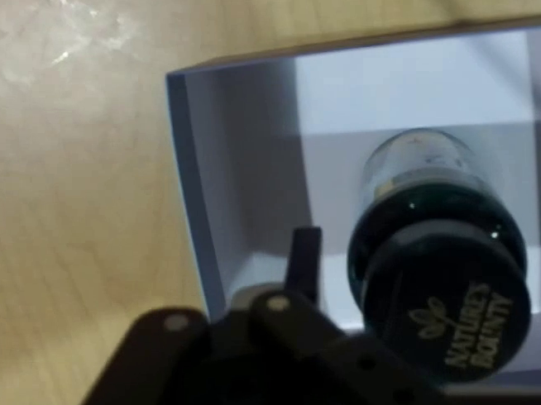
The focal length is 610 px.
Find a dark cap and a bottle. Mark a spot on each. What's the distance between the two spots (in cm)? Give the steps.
Dark cap: at (443, 290), depth: about 13.7 cm
Bottle: at (436, 253), depth: about 13.6 cm
Offset in the image plane: about 0.9 cm
Depth offset = 13.7 - 13.6 = 0.1 cm
Distance = sqrt(offset in the image plane^2 + depth offset^2) = sqrt(0.9^2 + 0.1^2) = 0.9 cm
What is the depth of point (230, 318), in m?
0.122
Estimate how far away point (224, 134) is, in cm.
23.8
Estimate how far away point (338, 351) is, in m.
0.096
